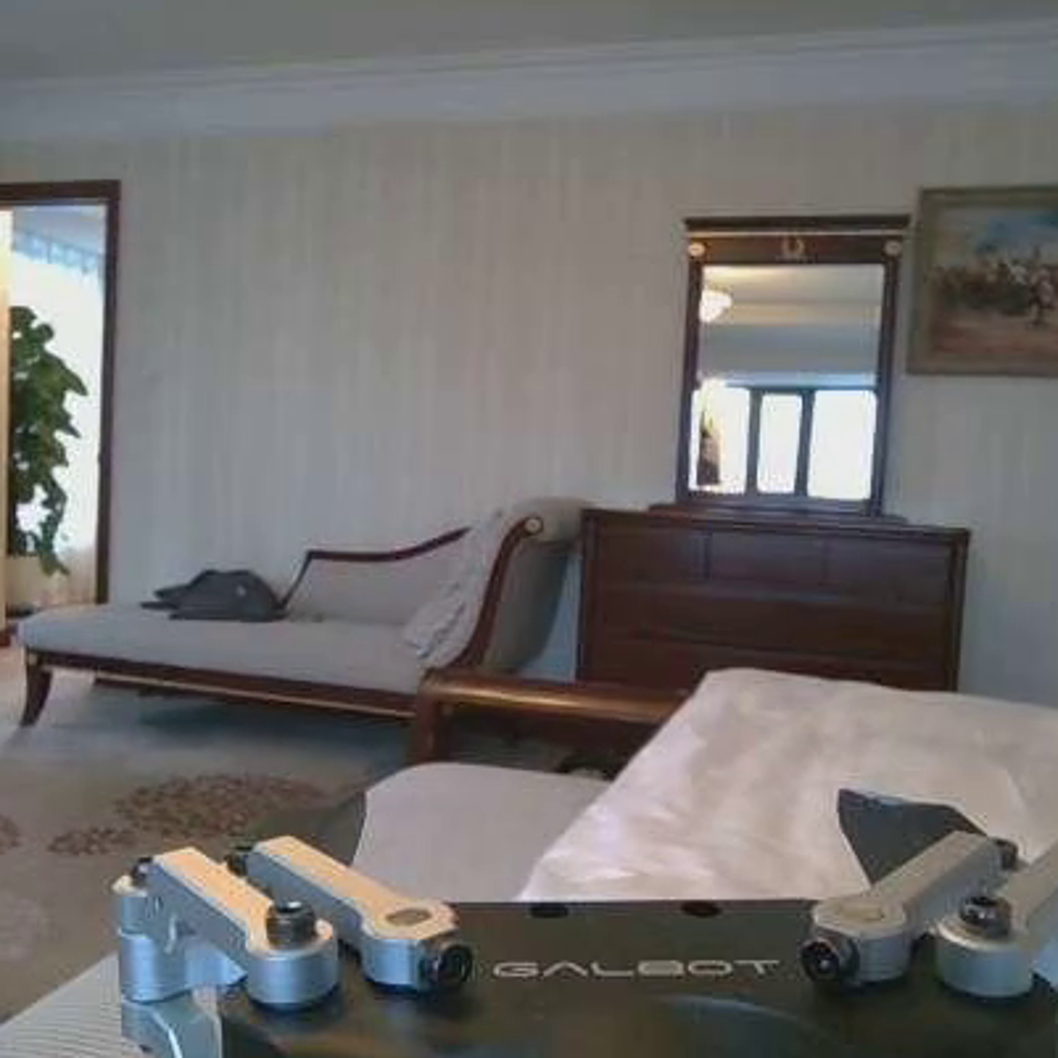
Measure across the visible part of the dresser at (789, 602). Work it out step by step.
Real size ≈ 110.4 cm
Edge pixels: (581, 594), (960, 609)
Size in the image = sqrt((960 - 581)^2 + (609 - 594)^2) = 379 px
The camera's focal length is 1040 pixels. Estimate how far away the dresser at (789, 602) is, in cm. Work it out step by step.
Depth = focal length * real size / size in the image = 1040 * 110.4 / 379 = 302.9 cm
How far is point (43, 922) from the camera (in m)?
2.017
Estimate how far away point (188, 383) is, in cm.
399.5
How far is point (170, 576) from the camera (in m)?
4.053
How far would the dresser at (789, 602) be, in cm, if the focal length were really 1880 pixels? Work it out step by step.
Depth = focal length * real size / size in the image = 1880 * 110.4 / 379 = 547.6 cm
